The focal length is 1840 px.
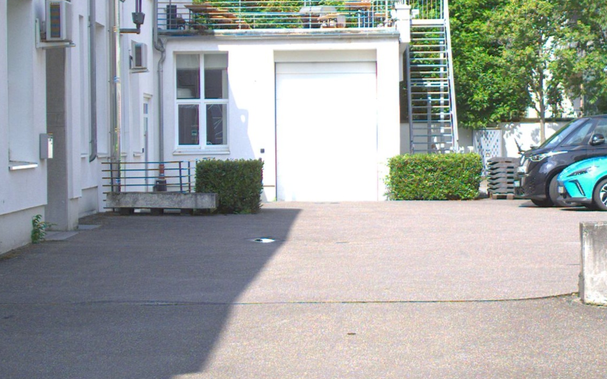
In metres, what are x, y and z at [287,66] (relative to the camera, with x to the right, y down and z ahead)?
(-0.40, -2.93, 44.08)

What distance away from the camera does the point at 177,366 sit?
1193 centimetres

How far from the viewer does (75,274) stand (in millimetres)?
18163

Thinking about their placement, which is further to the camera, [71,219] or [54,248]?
[71,219]

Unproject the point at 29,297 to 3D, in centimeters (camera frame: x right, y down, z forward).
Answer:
(-234, 92, 1576)

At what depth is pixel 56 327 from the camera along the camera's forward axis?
46.4ft

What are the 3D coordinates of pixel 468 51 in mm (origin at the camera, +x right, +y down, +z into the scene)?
(4932, -4096, 54824)

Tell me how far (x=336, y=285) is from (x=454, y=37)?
3615 cm

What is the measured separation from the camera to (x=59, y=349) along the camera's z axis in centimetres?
1281

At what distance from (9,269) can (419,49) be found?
3127 cm

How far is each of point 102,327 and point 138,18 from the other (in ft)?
79.4

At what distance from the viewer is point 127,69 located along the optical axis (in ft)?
117

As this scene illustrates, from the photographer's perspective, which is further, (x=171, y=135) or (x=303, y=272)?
(x=171, y=135)

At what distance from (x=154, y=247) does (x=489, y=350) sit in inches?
423

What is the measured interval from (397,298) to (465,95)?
3384 cm

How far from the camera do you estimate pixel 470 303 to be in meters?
15.0

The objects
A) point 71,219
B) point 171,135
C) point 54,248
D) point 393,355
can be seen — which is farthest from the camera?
point 171,135

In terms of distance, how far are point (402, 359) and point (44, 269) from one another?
782cm

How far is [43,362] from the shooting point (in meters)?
12.2

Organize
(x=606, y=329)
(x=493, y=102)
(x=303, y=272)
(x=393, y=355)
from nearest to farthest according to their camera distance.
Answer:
(x=393, y=355) < (x=606, y=329) < (x=303, y=272) < (x=493, y=102)

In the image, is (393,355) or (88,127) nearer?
(393,355)

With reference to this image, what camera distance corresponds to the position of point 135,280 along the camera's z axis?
17.5 metres

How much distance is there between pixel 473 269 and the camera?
19.2 metres
